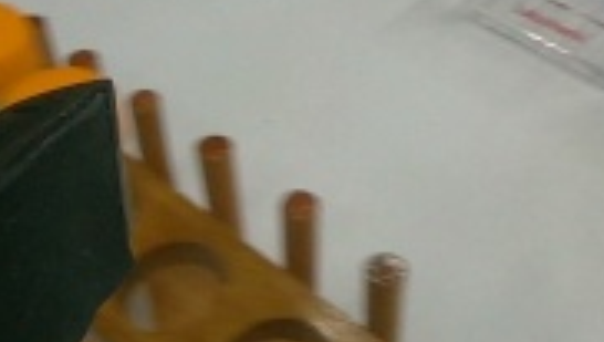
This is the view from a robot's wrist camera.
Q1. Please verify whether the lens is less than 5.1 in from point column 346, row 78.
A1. No.

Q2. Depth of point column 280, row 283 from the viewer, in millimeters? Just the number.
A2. 159

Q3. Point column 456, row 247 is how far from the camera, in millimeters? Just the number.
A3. 264

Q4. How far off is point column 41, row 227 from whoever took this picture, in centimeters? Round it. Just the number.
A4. 8

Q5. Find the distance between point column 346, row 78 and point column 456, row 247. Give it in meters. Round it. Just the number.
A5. 0.10

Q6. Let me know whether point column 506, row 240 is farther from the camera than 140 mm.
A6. Yes.

